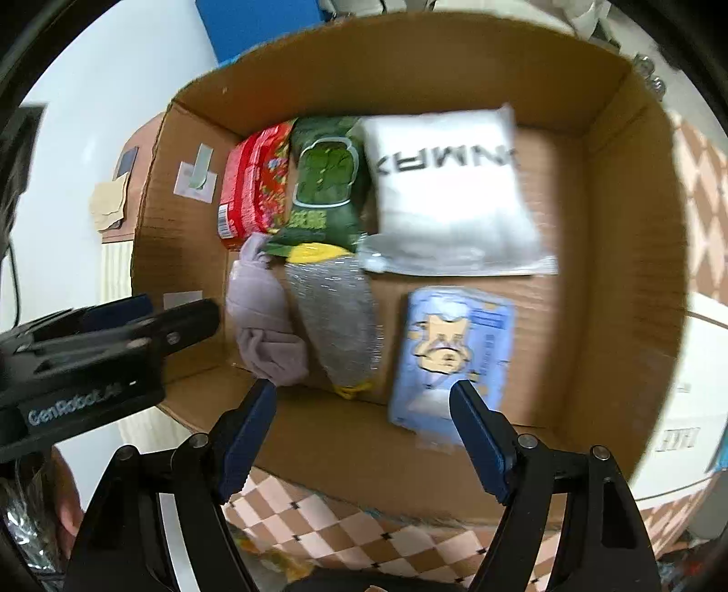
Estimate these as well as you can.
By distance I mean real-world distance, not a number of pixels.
The distance from pixel 356,138 to pixel 592,203 is 0.184 metres.
From the camera's viewpoint, the farther of pixel 136,202 and pixel 326,507 is pixel 136,202.
Pixel 336,227 appears at a camera distance of 0.175 metres.
From the viewpoint of this photo, pixel 543,209 is 0.164 metres away.
